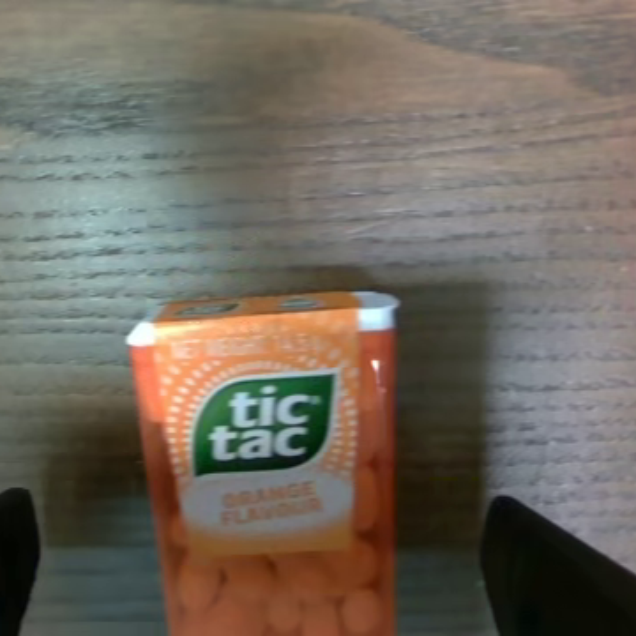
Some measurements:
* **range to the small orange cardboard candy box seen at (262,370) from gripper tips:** 1.3 in
